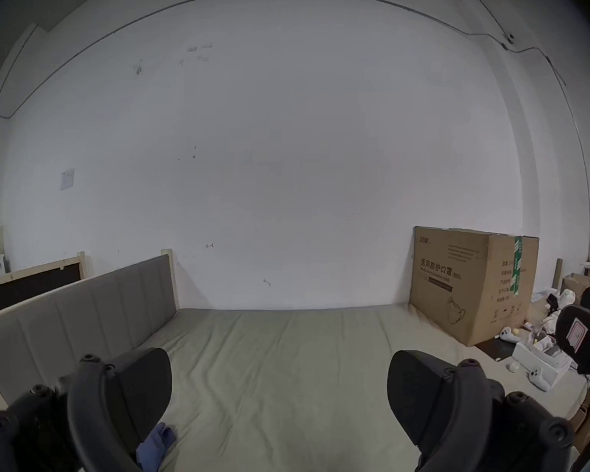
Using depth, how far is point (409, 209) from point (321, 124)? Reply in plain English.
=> The direct distance between point (409, 209) and point (321, 124) works out to 73.7 cm.
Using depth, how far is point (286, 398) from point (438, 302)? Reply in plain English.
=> The direct distance between point (286, 398) and point (438, 302) works out to 91.3 cm.
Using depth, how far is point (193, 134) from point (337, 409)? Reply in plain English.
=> The direct distance between point (193, 134) and point (337, 409) works out to 149.0 cm.
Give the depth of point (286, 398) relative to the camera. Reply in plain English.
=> From the lens, point (286, 398) is about 51.6 cm away.
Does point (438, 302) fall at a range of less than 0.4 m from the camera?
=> no
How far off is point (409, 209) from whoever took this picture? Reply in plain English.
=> The camera sees point (409, 209) at a depth of 122.9 cm.
